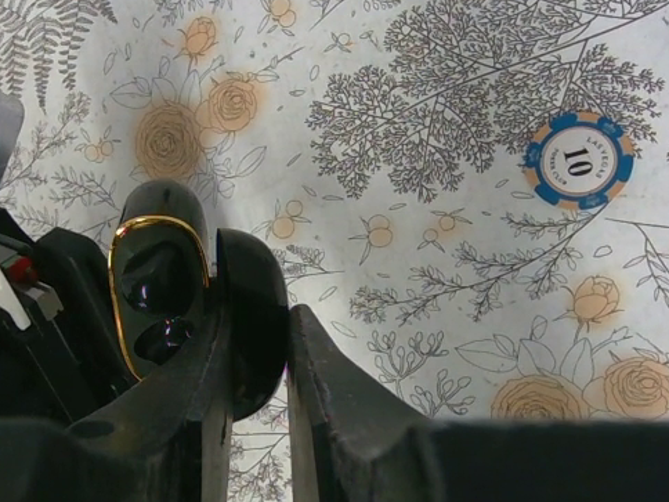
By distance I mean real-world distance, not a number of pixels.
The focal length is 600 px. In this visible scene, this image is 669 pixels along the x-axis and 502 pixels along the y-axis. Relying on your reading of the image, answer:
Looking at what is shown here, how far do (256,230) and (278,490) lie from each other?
13.3cm

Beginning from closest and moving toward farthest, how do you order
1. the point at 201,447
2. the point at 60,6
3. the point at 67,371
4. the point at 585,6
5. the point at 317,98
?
the point at 201,447
the point at 67,371
the point at 585,6
the point at 317,98
the point at 60,6

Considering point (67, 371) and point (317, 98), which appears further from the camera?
point (317, 98)

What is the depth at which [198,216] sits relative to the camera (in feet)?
0.46

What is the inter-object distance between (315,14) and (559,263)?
157 millimetres

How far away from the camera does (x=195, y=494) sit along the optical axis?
65 millimetres

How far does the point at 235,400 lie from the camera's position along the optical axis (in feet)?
0.45

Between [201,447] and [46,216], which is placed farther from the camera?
[46,216]

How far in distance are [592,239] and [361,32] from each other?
0.444 feet

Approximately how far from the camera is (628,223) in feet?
0.84

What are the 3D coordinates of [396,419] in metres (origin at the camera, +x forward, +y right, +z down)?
(0.078, 0.008, 0.021)

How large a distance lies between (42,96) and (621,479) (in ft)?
1.17

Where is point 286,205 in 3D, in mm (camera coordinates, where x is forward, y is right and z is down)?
(292, -24, -22)

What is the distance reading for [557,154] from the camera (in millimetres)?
258

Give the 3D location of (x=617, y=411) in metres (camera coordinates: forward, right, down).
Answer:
(0.263, 0.116, 0.066)

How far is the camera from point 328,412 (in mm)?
80

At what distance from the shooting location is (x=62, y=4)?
12.45 inches

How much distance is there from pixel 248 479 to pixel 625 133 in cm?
23.7

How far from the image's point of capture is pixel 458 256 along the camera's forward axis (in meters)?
0.27

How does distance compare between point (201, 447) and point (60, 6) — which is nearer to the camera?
point (201, 447)

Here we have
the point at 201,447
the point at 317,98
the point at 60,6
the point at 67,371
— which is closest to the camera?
the point at 201,447

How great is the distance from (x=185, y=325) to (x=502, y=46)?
0.643 feet

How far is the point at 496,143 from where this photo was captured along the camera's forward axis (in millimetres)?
267
